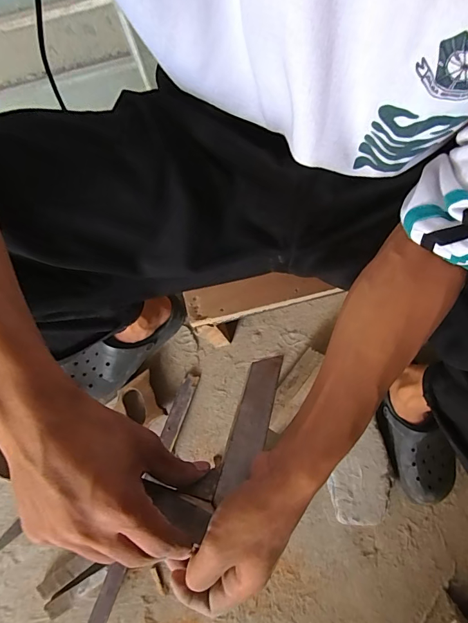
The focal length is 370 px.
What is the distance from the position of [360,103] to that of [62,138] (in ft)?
0.868

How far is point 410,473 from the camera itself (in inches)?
23.17

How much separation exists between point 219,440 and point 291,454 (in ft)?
1.579

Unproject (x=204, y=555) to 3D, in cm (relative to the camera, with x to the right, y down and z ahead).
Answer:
(-1.9, 16.5, 23.3)

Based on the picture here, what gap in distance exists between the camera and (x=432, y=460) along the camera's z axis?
0.586m

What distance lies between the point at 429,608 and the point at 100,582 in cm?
60.5

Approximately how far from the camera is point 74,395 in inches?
9.72

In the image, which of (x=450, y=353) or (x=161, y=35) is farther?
(x=450, y=353)

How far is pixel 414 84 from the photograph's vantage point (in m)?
0.244

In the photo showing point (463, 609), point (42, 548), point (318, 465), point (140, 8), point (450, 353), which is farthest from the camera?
point (42, 548)

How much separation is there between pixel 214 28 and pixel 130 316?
0.424 m

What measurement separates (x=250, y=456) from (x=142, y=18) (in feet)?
1.057

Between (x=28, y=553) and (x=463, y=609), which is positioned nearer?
(x=463, y=609)

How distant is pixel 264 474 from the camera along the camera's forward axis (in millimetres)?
260

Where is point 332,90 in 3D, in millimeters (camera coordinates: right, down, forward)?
(70, -146, 271)

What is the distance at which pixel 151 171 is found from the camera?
0.402 metres

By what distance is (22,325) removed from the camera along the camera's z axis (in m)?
0.259

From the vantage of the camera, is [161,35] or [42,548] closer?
[161,35]

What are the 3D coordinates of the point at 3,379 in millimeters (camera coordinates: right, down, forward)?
(-135, 44, 236)

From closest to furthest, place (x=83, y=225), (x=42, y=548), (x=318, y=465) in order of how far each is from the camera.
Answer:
1. (x=318, y=465)
2. (x=83, y=225)
3. (x=42, y=548)

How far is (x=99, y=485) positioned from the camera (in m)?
0.214

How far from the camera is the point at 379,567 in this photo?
61.1cm

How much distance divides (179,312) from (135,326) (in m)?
0.113
